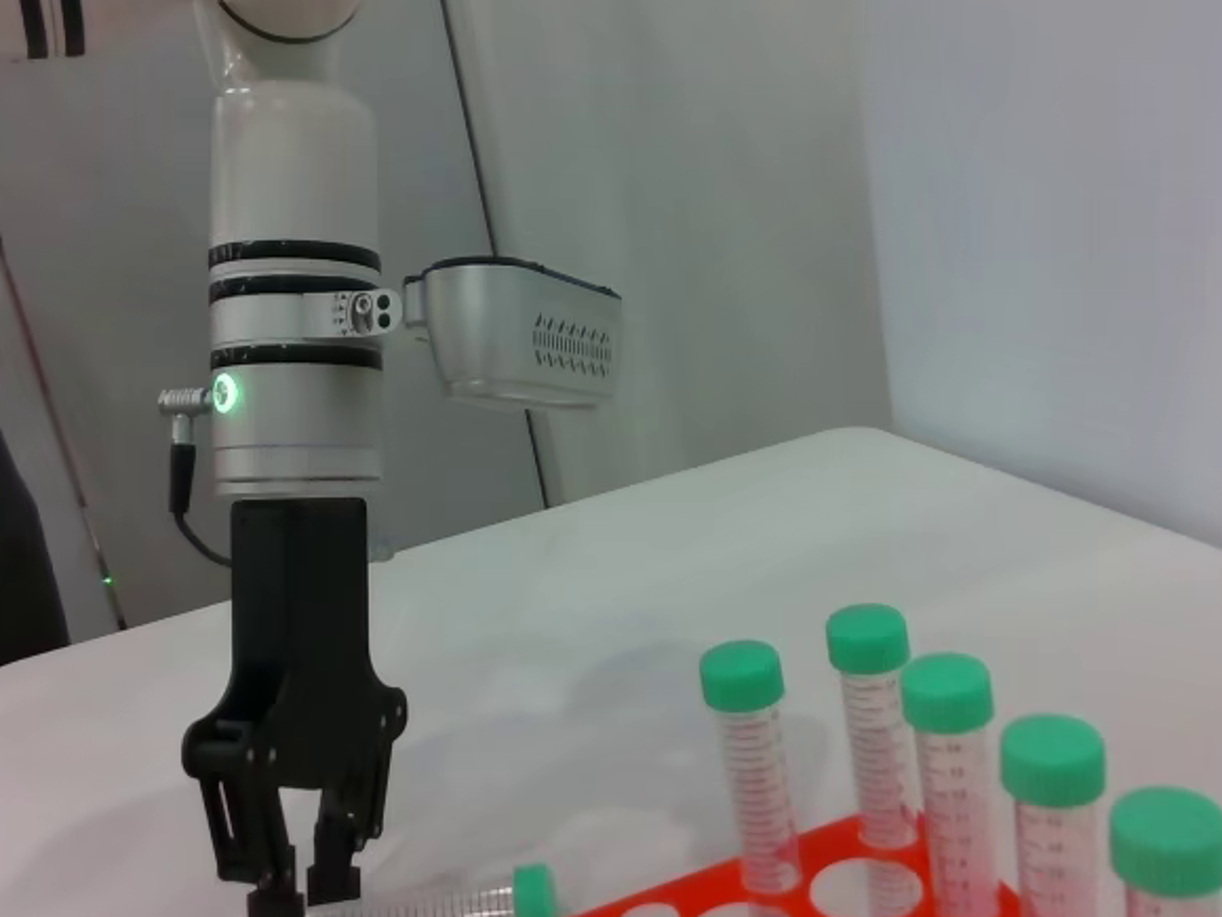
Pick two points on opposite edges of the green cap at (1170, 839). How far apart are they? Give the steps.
Actual span ≈ 2.1 cm
Edge pixels: (1170, 787), (1170, 896)
Apparent span = 896 − 787 = 109 px
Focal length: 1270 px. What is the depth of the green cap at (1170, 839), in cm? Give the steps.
Depth = focal length × actual span ÷ apparent span = 1270 × 2.1 ÷ 109 = 24.5 cm
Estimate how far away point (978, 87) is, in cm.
73.8
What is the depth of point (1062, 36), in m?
0.67
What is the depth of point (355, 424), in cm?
40.8
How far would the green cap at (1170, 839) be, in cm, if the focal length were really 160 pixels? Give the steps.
Depth = focal length × actual span ÷ apparent span = 160 × 2.1 ÷ 109 = 3.1 cm
